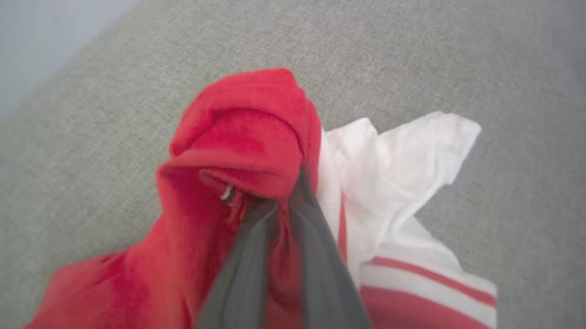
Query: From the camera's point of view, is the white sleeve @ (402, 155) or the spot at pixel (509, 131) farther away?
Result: the spot at pixel (509, 131)
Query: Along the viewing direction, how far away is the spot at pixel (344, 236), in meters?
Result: roughly 0.094 m
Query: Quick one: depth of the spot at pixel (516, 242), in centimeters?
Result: roughly 10.9 cm
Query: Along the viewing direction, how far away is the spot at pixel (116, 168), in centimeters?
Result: roughly 11.5 cm
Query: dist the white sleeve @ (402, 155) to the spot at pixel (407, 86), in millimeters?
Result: roughly 58 mm
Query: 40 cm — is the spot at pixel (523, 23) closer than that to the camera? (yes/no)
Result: yes
